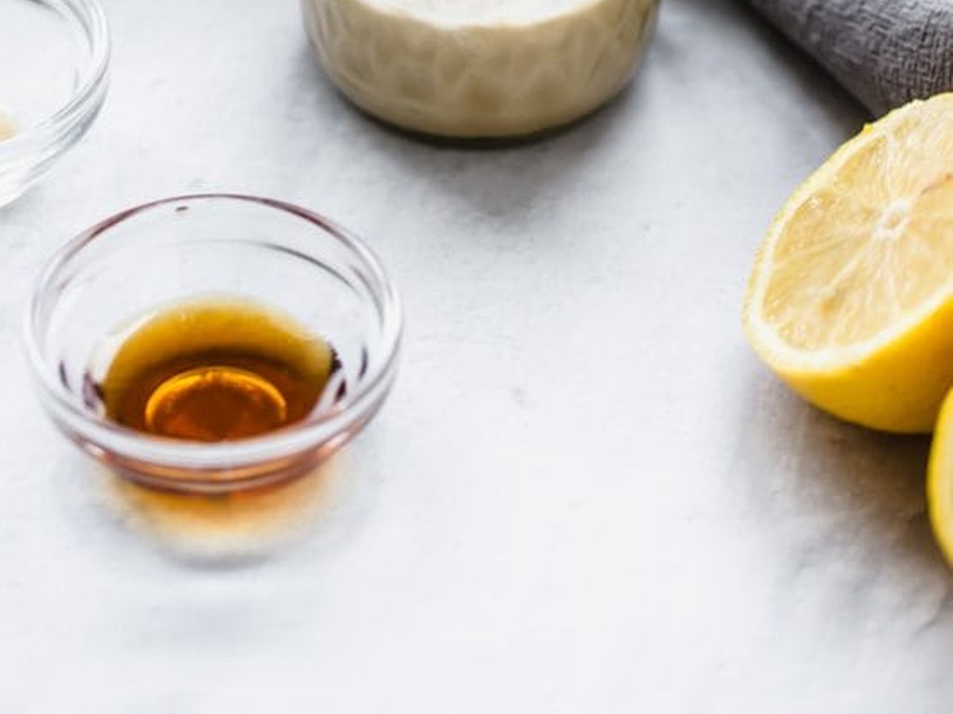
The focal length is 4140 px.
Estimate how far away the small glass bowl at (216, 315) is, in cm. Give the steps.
Opposite edges: (29, 345), (400, 345)
Physical size ≈ 6.1 cm
Apparent size = 400 - 29 = 371 px
Depth = focal length · physical size / apparent size = 4140 · 6.1 / 371 = 68.1 cm
